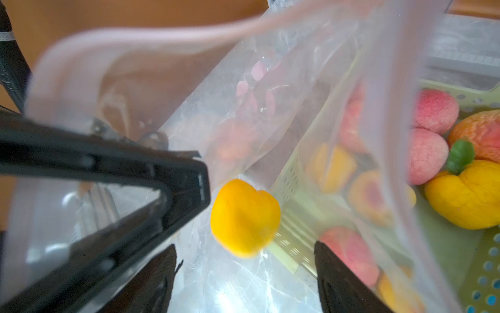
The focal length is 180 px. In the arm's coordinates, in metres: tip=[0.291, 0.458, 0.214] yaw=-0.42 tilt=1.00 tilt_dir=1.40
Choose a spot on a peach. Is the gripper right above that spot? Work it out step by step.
Peach: pixel (344, 241)
Spot straight below the gripper: (282, 253)
Error right in the image ≈ 0.065 m
Error up in the image ≈ 0.012 m
Image right, in the arm's axes = (cos(yaw), sin(yaw)) = (cos(-0.42), sin(-0.42)) = (0.913, -0.408)
Image up, in the arm's axes = (-sin(yaw), cos(yaw)) = (0.408, 0.913)
Move = error right · image right + error up · image up = 0.065 · (0.913, -0.408) + 0.012 · (0.408, 0.913) = (0.064, -0.016) m
Goal = tip + move = (0.291, 0.458) + (0.064, -0.016) = (0.355, 0.442) m
Distance to move = √(0.064² + (-0.016)²) = 0.066 m
Lined up (within 0.02 m)? 0.066 ≥ 0.02, so no
